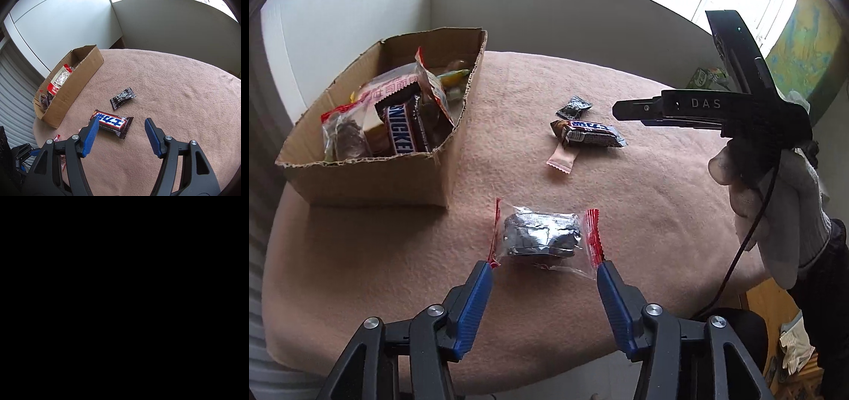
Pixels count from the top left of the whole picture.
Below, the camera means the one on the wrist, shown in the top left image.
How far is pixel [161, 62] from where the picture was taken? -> 20.8 centimetres
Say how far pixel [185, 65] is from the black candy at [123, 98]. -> 17.4 centimetres
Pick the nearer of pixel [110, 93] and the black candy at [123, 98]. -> The black candy at [123, 98]
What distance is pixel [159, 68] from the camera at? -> 20.0 centimetres
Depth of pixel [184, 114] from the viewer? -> 13.1 centimetres
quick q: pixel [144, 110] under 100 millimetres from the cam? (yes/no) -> No
